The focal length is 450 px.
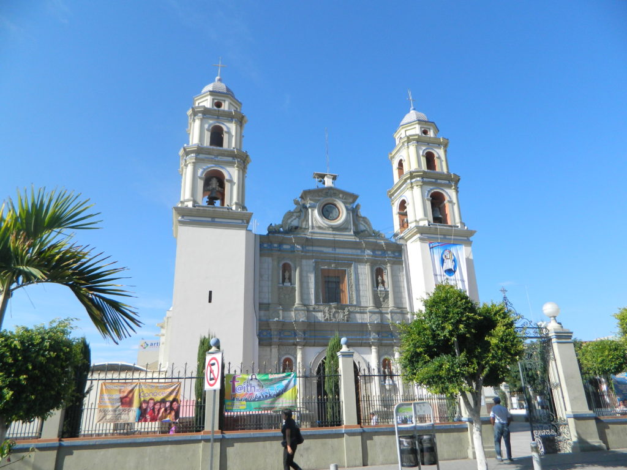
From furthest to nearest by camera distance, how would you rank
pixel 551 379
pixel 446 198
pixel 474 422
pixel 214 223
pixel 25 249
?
pixel 446 198, pixel 214 223, pixel 551 379, pixel 474 422, pixel 25 249

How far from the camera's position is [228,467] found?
404 inches

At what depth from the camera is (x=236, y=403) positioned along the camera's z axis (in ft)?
38.0

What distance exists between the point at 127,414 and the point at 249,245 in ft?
36.8

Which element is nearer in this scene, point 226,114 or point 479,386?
point 479,386

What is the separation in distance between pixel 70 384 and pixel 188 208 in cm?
1355

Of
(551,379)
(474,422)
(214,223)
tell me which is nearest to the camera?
(474,422)

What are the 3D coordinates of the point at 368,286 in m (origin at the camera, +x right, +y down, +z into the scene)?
(2.77, 2.56, 22.73)

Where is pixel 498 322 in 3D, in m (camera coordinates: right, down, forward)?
(4.28, 2.02, 10.50)

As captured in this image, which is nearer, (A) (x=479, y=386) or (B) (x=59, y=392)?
(B) (x=59, y=392)

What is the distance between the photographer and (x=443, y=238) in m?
23.8

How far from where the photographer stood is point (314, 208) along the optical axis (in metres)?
23.9

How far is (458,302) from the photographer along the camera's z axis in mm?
10484

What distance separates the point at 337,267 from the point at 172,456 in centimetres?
1393

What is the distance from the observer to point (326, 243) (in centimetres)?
2316

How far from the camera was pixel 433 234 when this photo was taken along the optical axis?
2372cm

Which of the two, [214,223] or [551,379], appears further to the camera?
[214,223]

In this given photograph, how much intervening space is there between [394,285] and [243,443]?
14.1m

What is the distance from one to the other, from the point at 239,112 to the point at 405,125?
1009 centimetres

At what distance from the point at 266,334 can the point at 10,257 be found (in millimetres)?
14784

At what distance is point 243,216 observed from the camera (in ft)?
70.5

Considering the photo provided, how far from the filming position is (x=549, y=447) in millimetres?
12438

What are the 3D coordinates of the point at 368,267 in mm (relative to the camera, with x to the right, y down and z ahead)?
(2827, 1671, 23172)
